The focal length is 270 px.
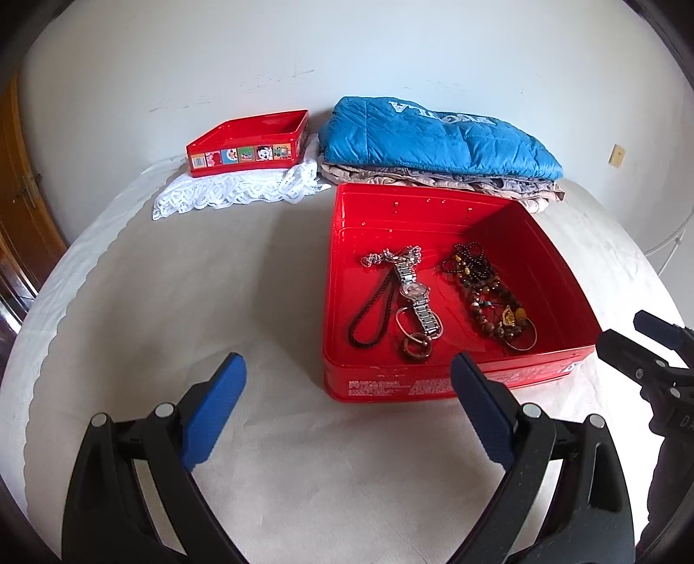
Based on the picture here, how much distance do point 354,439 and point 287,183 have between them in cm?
37.7

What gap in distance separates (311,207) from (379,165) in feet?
0.447

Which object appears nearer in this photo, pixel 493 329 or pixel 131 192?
pixel 493 329

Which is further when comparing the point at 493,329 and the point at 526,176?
the point at 526,176

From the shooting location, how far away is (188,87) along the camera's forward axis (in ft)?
1.539

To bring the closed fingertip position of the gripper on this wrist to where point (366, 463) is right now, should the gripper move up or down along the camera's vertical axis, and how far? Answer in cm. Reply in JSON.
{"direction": "down", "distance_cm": 9.5}

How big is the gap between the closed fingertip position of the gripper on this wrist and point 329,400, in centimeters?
8.8

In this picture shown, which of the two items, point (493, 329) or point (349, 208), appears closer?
point (493, 329)

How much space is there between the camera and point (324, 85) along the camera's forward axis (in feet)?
1.699

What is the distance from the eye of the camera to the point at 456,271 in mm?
289

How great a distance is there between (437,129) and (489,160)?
4.05 inches

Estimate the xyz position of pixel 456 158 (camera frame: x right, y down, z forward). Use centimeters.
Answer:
(17.9, -21.1, 38.0)

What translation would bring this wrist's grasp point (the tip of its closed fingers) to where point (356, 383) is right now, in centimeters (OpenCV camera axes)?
(0.5, 2.9, 3.4)

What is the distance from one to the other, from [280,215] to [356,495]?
0.351 metres

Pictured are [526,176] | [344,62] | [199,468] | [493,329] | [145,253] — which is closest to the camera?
[199,468]

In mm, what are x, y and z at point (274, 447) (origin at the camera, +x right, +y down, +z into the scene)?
(-56, 121, 168)

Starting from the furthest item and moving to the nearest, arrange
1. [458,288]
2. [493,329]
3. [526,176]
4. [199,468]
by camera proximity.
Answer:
[526,176] > [458,288] > [493,329] > [199,468]

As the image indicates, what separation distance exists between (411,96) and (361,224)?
18.22 inches

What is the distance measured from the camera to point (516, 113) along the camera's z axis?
1.713 feet

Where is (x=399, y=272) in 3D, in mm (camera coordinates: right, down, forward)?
(53, -14, 276)

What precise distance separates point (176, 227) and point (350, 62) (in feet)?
1.759

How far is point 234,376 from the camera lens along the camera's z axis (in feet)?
0.318

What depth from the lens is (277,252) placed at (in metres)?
0.313

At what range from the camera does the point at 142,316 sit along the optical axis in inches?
9.49

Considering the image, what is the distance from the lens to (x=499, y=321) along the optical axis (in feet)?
0.799

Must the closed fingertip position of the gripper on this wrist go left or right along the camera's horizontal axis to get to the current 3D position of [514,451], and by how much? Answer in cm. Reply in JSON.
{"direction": "right", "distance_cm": 4.7}

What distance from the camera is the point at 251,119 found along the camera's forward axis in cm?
56.3
